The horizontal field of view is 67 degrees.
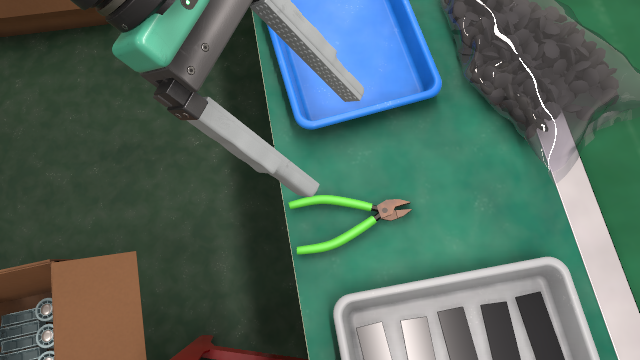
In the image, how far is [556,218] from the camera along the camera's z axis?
19.19 inches

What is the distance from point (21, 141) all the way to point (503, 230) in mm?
1345

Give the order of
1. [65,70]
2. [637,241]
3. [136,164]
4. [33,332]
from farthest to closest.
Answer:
[65,70], [136,164], [33,332], [637,241]

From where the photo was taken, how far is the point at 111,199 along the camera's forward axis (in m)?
1.29

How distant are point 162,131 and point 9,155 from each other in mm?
423

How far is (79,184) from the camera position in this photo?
4.299ft

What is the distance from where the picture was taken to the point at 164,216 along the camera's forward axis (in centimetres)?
127.6

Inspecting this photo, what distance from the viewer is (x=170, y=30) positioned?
0.24 meters

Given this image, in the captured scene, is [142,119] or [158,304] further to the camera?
[142,119]

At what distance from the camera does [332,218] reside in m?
0.49

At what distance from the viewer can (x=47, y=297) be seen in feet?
3.98

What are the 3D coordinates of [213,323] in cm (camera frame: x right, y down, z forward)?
(-25.9, 34.9, 118.6)

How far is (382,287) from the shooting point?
44.5cm

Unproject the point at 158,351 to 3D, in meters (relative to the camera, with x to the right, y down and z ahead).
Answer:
(-0.387, 0.411, 1.169)

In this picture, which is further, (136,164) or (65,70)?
(65,70)

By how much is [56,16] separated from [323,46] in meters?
1.39

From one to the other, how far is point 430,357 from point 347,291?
95mm

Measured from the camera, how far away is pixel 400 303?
18.18 inches

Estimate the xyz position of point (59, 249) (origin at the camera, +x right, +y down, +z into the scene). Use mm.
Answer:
(-671, 179, 1254)

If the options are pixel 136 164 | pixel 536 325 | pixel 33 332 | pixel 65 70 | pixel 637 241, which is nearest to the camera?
pixel 536 325

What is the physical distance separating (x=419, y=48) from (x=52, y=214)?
1136mm

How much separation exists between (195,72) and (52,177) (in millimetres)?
1253
